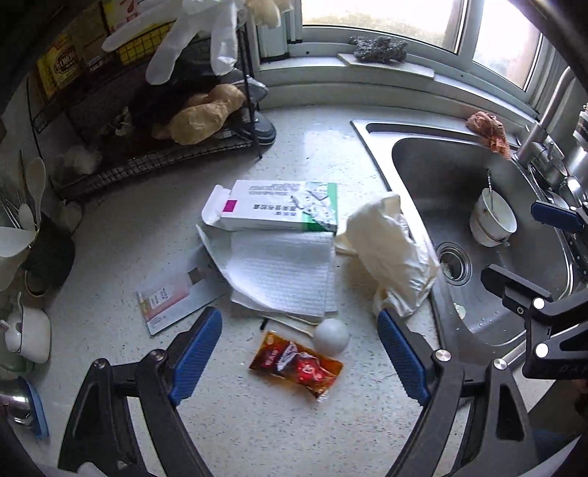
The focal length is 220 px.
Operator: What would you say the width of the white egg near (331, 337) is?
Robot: Roughly 3.2 cm.
